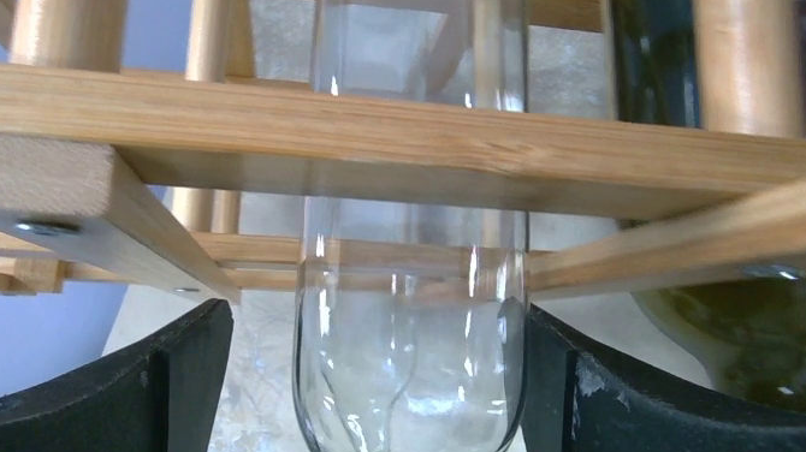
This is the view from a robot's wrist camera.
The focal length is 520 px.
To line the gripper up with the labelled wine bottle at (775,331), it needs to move 10 cm to the right.
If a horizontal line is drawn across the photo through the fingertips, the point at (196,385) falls below it.
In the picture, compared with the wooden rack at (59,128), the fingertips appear lower.
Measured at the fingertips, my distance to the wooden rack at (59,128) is 10 cm.
